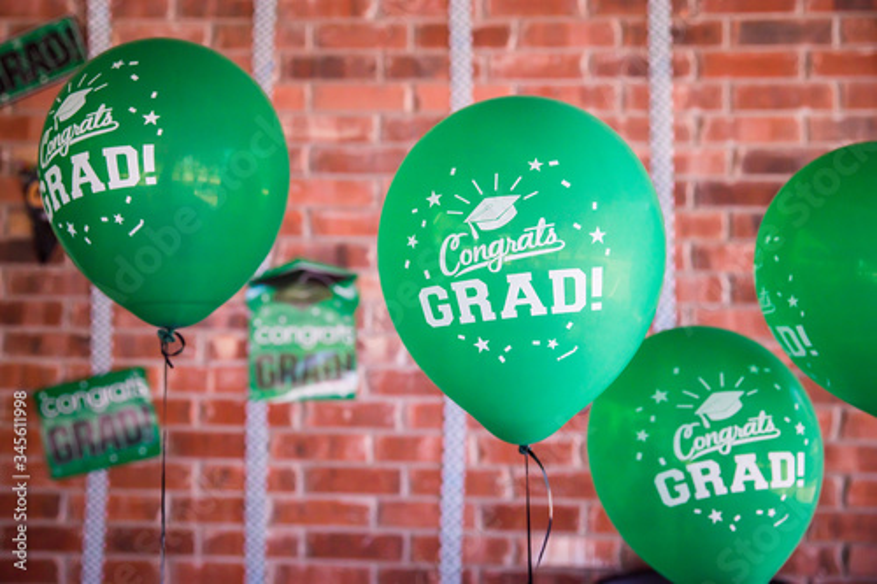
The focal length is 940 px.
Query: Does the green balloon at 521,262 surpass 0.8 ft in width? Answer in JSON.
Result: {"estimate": true}
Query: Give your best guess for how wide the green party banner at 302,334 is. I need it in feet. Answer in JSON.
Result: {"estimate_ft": 0.6}
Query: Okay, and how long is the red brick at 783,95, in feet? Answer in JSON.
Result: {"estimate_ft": 0.6}
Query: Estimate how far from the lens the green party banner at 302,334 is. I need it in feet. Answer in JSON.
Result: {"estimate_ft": 5.5}
